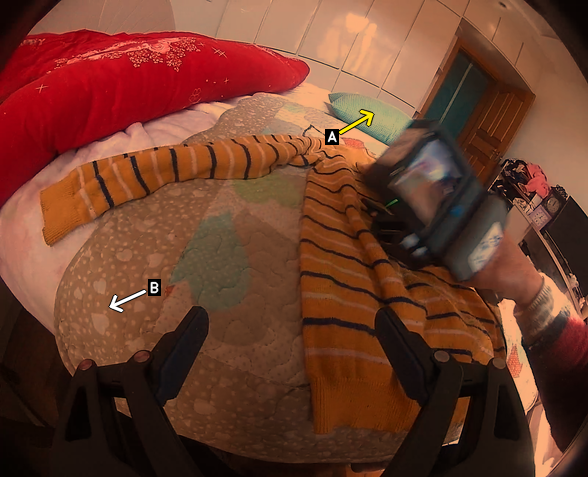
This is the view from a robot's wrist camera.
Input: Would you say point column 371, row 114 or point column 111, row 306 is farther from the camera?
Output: point column 371, row 114
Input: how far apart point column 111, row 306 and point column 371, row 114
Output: 76.2 centimeters
